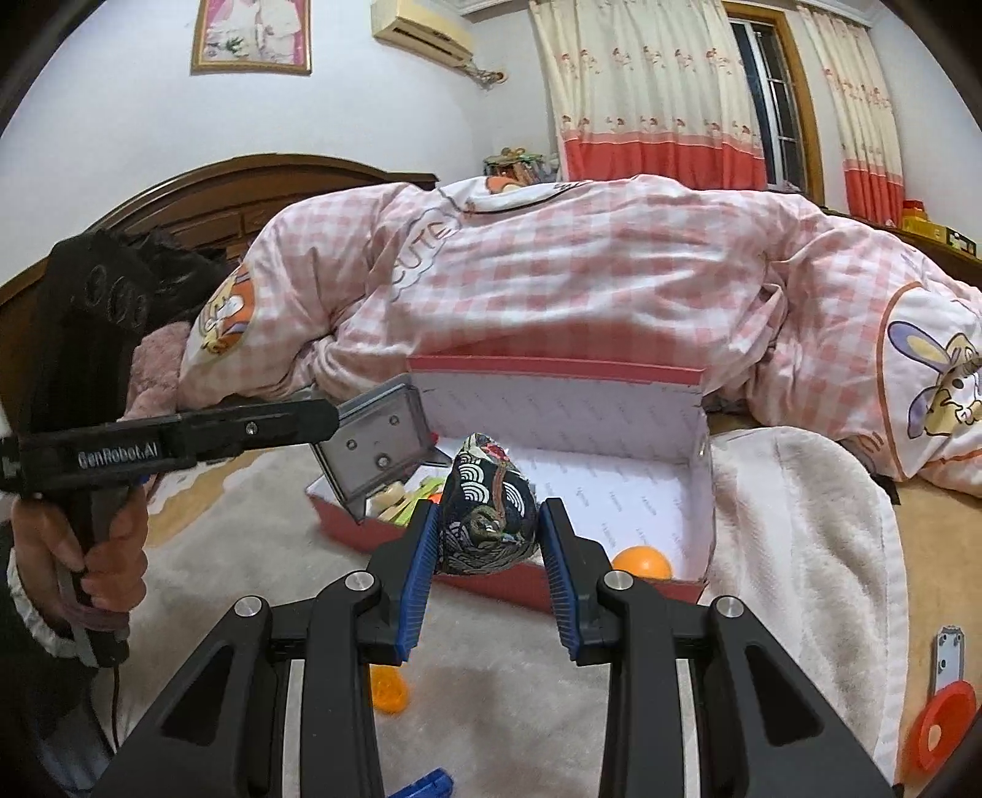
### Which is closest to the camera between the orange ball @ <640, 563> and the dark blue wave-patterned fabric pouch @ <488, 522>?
dark blue wave-patterned fabric pouch

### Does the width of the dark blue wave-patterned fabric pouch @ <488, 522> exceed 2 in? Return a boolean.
False

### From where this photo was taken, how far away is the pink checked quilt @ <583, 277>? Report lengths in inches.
12.1

